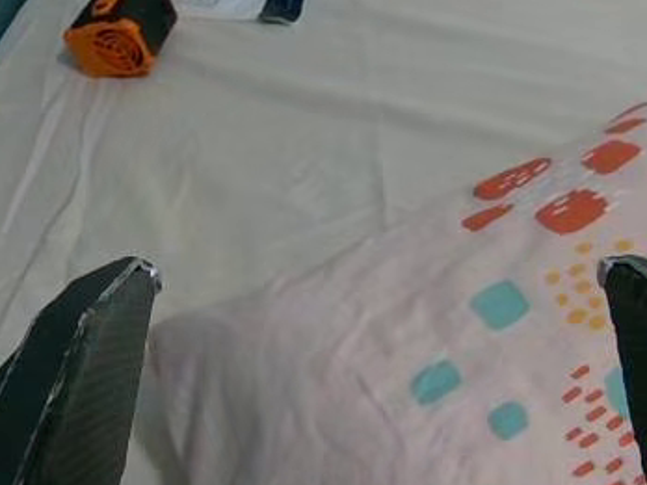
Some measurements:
Assess if the surface at [579, 396] is at a larger distance from the camera than the surface at [166, 249].
Options: Yes | No
-> No
Check the photo: how much farther is the surface at [21, 257] than the surface at [575, 368]?
Options: 25.0 cm | 2.6 cm | 11.7 cm | 5.5 cm
-> 25.0 cm
How far away does the surface at [341, 437] sit from the point where this was shot?
Options: 246.0 cm | 32.6 cm | 125.4 cm | 63.9 cm
-> 32.6 cm
Guess how far the surface at [469, 197] is from the lens.
Options: 42.8 cm | 14.0 cm | 20.3 cm | 29.5 cm
-> 42.8 cm
